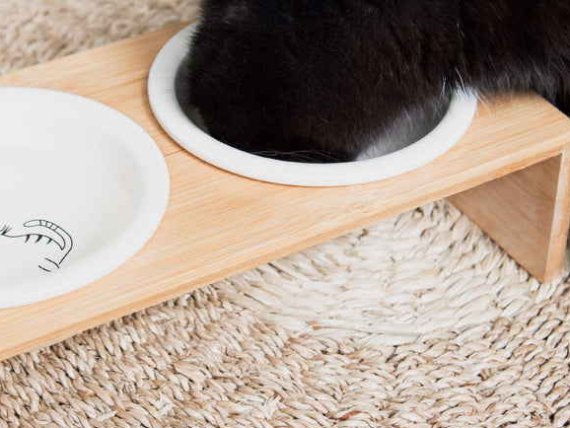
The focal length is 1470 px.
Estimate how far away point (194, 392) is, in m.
0.627
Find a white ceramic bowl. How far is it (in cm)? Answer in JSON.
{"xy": [302, 174], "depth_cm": 58.7}
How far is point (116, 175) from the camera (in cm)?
62.3
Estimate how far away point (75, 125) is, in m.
0.639
